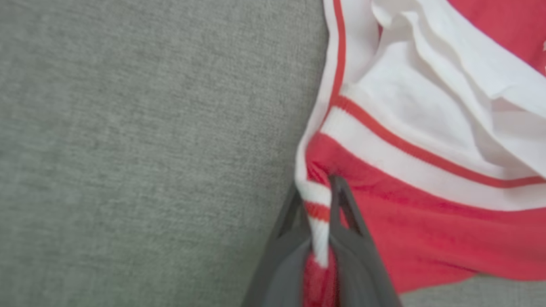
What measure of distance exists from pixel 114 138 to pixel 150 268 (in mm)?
42

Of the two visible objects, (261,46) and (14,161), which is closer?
(14,161)

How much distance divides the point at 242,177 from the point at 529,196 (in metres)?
0.105

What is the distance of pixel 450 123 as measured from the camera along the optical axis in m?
0.104

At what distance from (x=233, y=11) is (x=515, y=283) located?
0.534 ft

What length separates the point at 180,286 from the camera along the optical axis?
4.16 inches

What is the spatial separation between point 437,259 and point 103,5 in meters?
0.149

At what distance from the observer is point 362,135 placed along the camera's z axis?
10.0 cm

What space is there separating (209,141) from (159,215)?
0.028 meters

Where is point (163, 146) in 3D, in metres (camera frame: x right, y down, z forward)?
(-0.035, -0.002, 0.115)

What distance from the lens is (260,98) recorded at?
126mm

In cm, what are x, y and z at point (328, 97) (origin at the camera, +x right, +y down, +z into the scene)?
(2.1, -2.1, 12.1)

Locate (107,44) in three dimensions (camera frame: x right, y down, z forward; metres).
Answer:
(-0.055, -0.036, 0.121)

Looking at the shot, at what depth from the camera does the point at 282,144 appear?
0.122m

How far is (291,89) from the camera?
129 millimetres

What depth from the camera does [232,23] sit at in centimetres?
13.3

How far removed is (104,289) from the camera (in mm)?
102

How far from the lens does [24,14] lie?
11.8cm

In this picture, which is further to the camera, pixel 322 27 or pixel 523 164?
pixel 322 27

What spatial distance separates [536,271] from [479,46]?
10.1 cm

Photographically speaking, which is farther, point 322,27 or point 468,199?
point 322,27
